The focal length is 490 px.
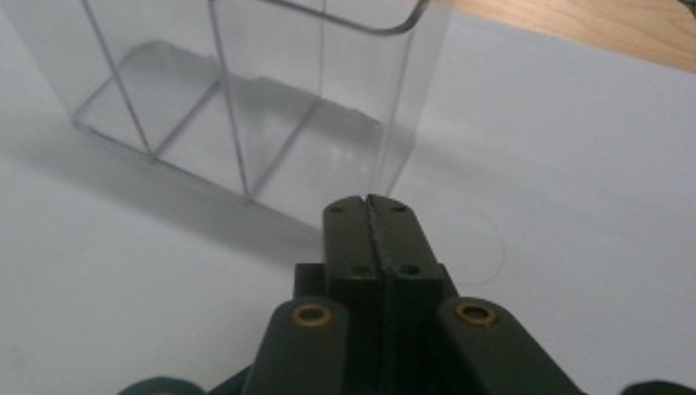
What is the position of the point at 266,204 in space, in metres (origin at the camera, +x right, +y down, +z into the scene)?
(-0.029, 0.002, 0.173)

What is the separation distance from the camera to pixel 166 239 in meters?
0.163

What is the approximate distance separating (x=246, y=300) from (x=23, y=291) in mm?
72

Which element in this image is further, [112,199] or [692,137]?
[692,137]

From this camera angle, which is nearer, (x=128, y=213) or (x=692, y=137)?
(x=128, y=213)

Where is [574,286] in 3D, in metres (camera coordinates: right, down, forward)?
(0.075, 0.030, 0.164)

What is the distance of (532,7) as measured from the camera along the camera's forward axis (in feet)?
0.922

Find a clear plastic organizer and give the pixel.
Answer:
(239,65)

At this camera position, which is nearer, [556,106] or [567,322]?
[567,322]

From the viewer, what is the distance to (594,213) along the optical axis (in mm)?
181

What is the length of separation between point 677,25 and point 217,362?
0.976 feet

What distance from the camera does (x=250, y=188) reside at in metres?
0.171

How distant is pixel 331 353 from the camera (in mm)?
63

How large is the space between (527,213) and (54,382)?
16.4 centimetres

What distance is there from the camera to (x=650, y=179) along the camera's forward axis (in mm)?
191

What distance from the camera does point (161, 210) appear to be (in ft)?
0.556

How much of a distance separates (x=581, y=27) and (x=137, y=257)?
0.837ft

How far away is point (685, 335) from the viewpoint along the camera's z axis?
15.7cm
